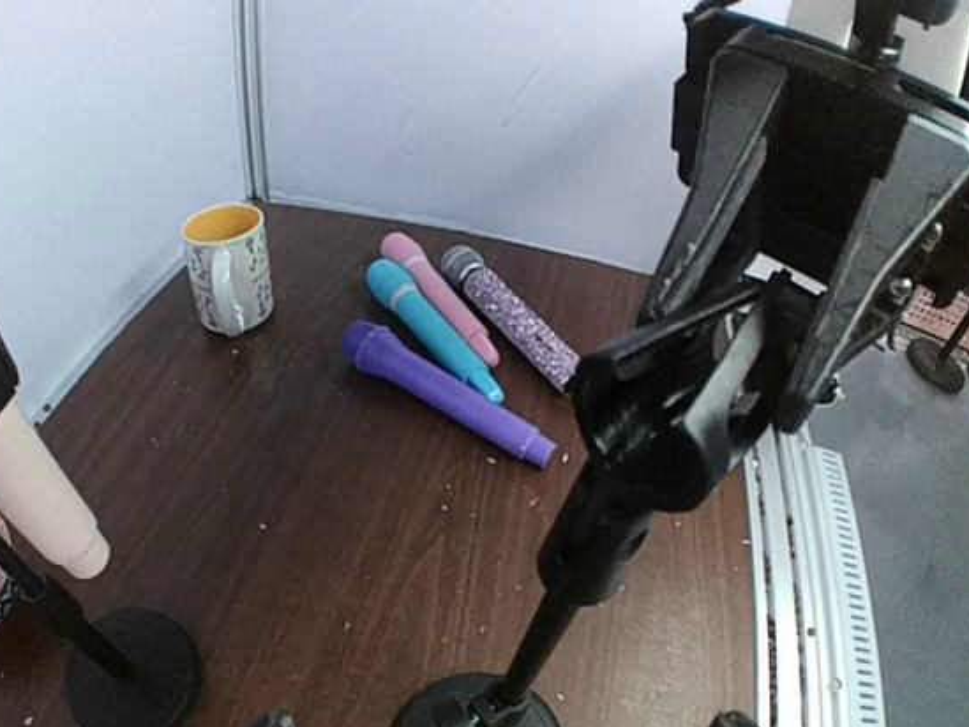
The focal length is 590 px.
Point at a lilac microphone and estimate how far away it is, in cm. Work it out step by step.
Pixel: (375, 352)
Edge pixels: (345, 334), (554, 449)
Span in pixels = sqrt((554 - 345)^2 + (449 - 334)^2) = 239 px
Real span ≈ 22.9 cm
Distance = focal length * real span / span in pixels = 590 * 22.9 / 239 = 56.5 cm
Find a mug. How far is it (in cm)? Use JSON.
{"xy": [226, 242], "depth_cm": 50.7}
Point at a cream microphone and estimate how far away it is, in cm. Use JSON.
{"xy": [2, 457], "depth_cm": 15.9}
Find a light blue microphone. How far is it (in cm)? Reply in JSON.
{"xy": [390, 283], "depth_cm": 63.4}
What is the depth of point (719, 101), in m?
0.12
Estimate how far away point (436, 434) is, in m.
0.54
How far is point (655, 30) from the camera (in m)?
0.59
